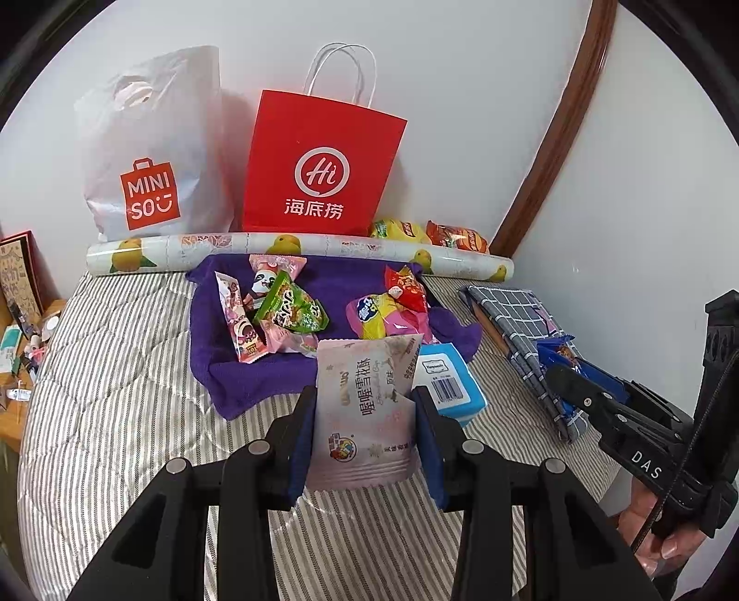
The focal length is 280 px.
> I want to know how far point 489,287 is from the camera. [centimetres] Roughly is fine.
Approximately 53 cm.
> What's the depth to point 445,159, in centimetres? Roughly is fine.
It's roughly 54 cm from the lens.
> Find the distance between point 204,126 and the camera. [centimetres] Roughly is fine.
Maybe 26 cm.
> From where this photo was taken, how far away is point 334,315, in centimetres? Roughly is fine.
Maybe 39 cm.
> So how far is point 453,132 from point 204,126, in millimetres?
It's about 490 mm.
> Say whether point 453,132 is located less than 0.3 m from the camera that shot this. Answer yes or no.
no
